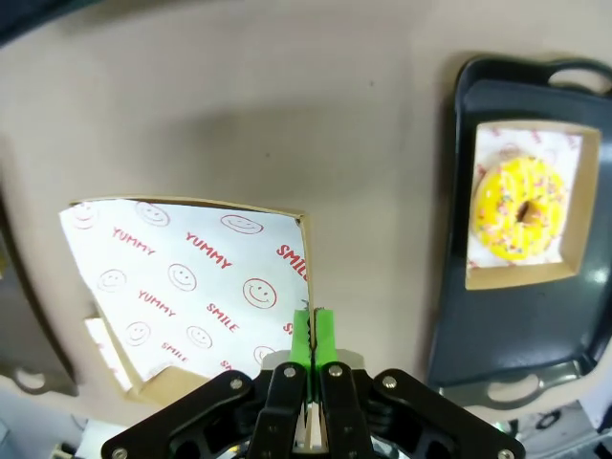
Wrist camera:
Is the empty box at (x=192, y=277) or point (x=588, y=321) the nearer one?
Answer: It's the empty box at (x=192, y=277).
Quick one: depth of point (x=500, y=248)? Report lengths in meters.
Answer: I'd estimate 0.262 m.
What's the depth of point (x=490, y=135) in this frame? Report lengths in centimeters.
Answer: About 23.7 cm from the camera.
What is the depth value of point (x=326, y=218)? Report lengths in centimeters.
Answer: The camera is 30.3 cm from point (x=326, y=218).
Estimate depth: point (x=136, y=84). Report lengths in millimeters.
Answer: 255 mm or so.
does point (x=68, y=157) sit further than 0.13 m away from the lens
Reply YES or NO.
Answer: YES
